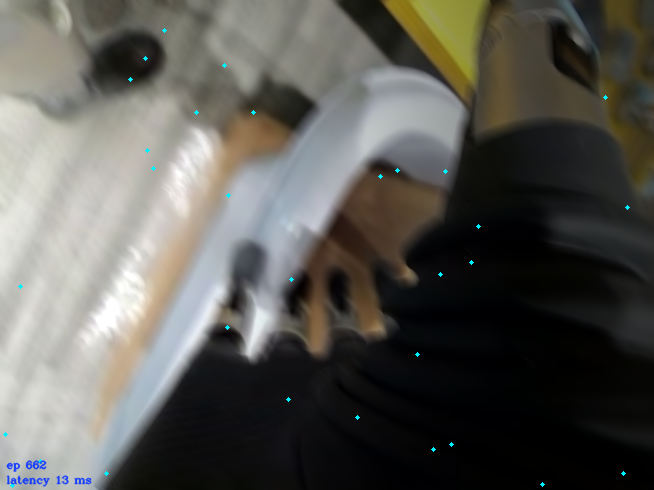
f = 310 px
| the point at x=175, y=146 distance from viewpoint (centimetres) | 50.2 |
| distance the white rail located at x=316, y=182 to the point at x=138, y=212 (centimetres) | 47.8 |
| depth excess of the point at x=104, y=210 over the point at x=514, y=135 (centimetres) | 42.3 |
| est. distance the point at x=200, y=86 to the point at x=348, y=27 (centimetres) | 29.3 |
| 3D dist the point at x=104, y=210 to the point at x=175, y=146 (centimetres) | 14.9 |
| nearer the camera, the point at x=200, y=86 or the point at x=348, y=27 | point at x=200, y=86 |
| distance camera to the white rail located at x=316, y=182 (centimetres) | 14.4 |
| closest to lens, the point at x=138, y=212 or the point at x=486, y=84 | point at x=486, y=84 |
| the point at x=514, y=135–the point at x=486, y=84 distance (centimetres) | 2.1 |
